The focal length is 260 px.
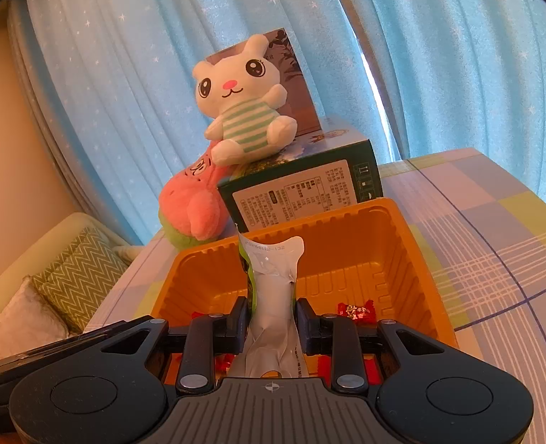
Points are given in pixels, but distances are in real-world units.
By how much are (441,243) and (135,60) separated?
870 millimetres

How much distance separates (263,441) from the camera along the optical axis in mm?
37

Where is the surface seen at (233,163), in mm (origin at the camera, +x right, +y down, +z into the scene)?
(-51, -75, 338)

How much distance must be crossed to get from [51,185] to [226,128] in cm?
144.7

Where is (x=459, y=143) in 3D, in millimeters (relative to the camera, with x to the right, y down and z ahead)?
(442, -194, 503)

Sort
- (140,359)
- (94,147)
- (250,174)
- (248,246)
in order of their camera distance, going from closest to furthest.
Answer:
1. (140,359)
2. (248,246)
3. (250,174)
4. (94,147)

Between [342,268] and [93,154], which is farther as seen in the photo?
[93,154]

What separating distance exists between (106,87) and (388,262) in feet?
3.419

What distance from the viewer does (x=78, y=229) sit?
1.011 meters

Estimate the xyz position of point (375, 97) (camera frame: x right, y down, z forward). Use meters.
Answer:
(0.209, -0.259, 0.481)

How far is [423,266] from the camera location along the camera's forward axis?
0.183 metres

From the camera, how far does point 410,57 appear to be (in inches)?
18.30

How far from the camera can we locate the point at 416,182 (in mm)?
416

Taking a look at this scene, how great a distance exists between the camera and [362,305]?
0.247m

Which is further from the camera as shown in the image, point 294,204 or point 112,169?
point 112,169

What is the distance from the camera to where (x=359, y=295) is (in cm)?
26.0

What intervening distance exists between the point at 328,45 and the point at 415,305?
49.1cm

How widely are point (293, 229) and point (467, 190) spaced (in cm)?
29.6

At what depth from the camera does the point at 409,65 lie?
476 millimetres

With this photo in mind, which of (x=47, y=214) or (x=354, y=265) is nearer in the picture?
(x=354, y=265)

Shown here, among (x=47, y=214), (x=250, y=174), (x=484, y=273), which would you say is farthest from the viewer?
(x=47, y=214)

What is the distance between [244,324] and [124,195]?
1.210 m

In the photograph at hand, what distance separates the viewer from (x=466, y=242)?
26.2 centimetres
